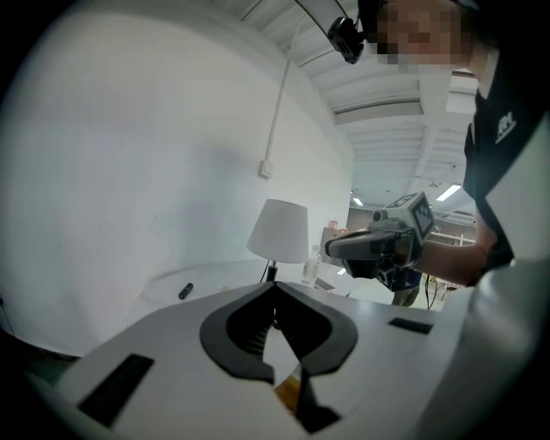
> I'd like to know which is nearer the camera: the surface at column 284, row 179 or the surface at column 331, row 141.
The surface at column 284, row 179
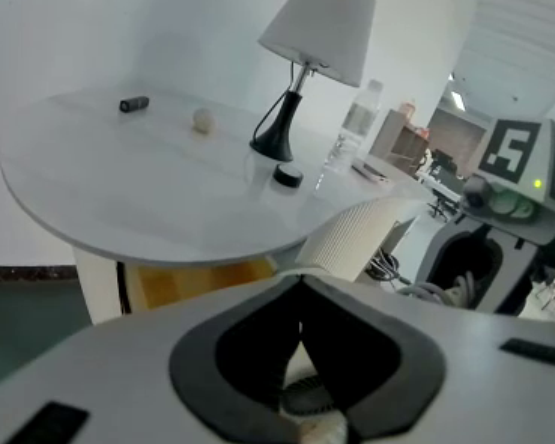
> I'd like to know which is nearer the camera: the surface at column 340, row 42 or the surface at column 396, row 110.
The surface at column 340, row 42
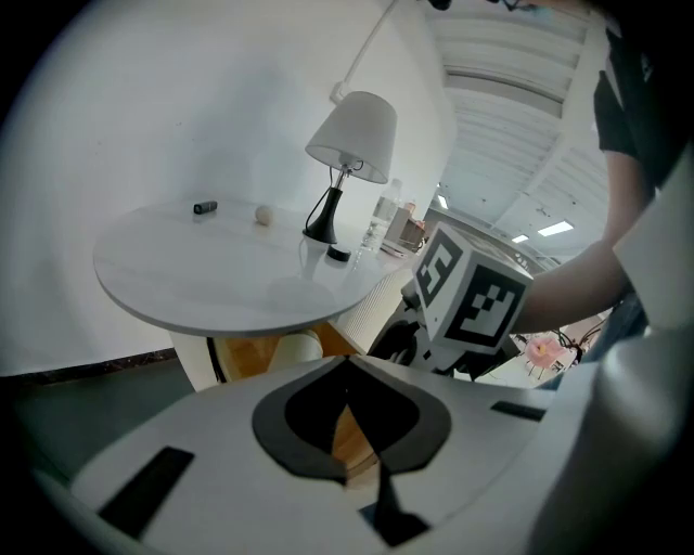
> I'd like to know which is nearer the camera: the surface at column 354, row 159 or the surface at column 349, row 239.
The surface at column 354, row 159
